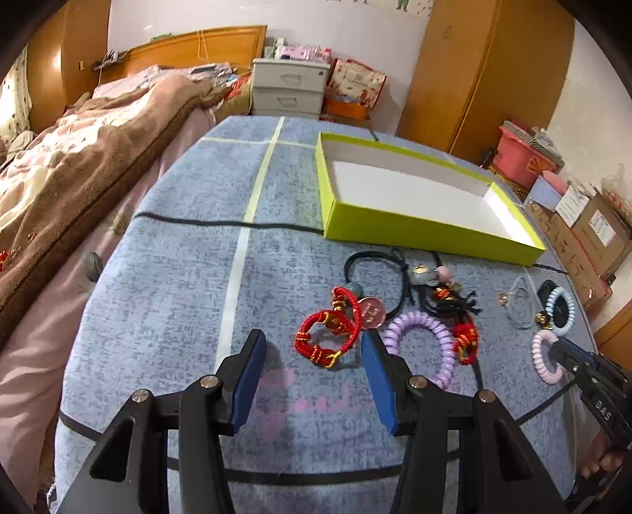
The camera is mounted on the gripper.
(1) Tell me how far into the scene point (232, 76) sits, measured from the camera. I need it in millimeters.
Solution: 1033
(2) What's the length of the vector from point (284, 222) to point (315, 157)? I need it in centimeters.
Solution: 12.9
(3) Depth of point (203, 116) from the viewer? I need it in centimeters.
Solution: 60.1
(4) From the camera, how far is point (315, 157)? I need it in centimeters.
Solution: 26.4
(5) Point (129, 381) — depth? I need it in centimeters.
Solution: 9.1
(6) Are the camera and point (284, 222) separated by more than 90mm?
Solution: yep
